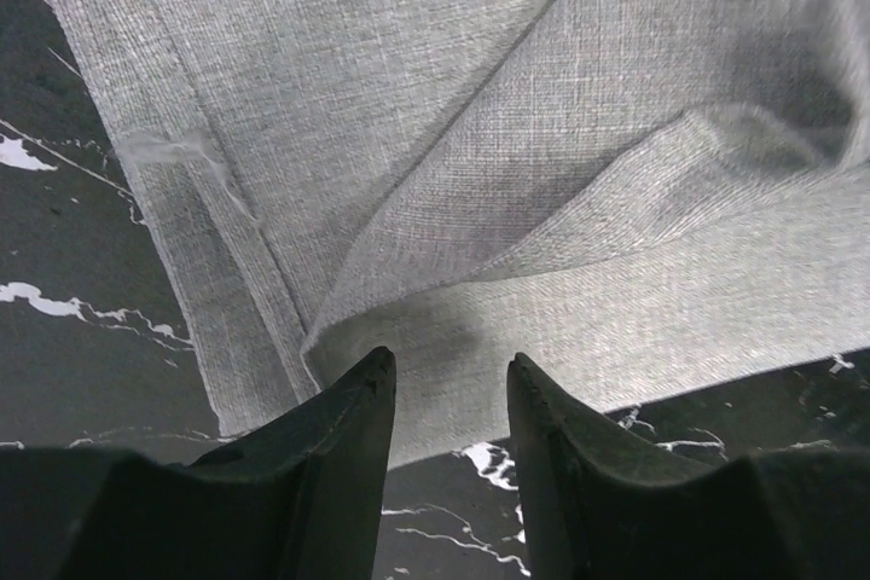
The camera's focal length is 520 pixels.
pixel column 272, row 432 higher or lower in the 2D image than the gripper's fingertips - lower
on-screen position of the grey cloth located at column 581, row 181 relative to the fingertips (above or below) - above
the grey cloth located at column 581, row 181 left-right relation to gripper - right
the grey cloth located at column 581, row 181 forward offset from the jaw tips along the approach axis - 2.3 cm
